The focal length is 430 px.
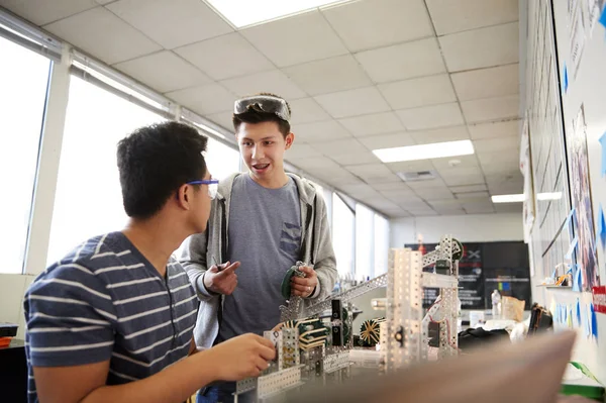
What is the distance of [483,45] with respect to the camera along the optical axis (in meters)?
3.40

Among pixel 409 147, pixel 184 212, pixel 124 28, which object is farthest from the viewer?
pixel 409 147

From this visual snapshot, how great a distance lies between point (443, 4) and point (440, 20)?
0.19 m

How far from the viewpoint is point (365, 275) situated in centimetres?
941

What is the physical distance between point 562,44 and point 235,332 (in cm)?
142

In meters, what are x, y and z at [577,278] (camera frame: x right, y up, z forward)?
(0.83, -0.23, 1.30)

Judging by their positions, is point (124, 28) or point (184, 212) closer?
point (184, 212)

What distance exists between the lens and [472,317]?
4.69 meters

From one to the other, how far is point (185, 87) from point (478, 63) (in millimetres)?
2685

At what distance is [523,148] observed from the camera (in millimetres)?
4543

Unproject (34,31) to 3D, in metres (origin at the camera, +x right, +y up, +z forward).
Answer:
(-2.02, 1.28, 3.25)

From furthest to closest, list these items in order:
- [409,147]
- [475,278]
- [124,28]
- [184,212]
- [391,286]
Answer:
[475,278] → [409,147] → [124,28] → [184,212] → [391,286]

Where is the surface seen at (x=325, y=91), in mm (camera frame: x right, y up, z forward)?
(223, 1079, 4227)

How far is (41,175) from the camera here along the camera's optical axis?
10.8 feet

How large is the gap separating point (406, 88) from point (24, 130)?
3253mm

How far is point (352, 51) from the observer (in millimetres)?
3488

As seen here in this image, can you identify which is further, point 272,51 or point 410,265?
point 272,51

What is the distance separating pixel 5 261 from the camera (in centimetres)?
307

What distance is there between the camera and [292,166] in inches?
263

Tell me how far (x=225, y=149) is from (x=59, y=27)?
2438 millimetres

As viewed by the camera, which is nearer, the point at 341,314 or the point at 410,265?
the point at 410,265

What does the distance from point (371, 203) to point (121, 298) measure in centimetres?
889

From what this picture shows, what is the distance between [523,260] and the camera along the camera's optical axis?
10.1 metres
